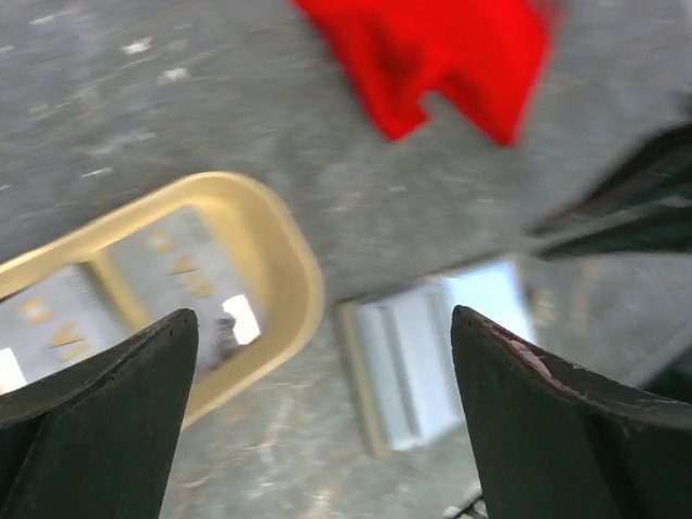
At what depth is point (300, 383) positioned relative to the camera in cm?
28.2

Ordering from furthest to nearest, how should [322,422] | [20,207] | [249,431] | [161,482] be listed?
[322,422] → [249,431] → [20,207] → [161,482]

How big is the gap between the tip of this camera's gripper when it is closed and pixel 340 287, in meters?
0.15

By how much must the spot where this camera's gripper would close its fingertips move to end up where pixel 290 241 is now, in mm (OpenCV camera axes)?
(-22, -28, 96)

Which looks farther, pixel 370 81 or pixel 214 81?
pixel 370 81

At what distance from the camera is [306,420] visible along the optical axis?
0.924 ft

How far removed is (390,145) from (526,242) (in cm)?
14.0

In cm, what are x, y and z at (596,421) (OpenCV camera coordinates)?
(3.7, 2.4, 6.9)

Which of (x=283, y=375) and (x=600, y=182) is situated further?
(x=283, y=375)

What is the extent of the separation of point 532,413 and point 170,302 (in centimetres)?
20.4

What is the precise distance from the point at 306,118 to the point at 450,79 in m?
0.12

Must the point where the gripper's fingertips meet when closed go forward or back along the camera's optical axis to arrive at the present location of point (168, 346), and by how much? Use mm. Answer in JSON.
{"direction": "back", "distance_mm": 32}

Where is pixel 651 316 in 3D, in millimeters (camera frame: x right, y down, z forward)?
(287, 53, 447)

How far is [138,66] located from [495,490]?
0.27 m

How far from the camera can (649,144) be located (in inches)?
8.98

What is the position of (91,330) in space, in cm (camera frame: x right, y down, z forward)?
(-12.5, 3.5, 22.4)

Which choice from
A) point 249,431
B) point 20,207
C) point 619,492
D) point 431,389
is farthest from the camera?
point 431,389

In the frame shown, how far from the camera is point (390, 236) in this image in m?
0.32

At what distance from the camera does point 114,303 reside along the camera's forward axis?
0.771ft

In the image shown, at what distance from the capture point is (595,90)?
0.44 m

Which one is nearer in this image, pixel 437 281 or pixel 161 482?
pixel 161 482

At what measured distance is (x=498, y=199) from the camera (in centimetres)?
37.2

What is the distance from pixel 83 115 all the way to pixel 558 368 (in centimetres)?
25.4

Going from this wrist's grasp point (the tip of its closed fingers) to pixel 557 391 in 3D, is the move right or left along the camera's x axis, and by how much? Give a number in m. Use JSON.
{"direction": "right", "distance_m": 0.045}

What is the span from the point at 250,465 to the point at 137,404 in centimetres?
18.8

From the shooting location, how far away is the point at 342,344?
29.8cm

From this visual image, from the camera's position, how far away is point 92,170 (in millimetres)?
242
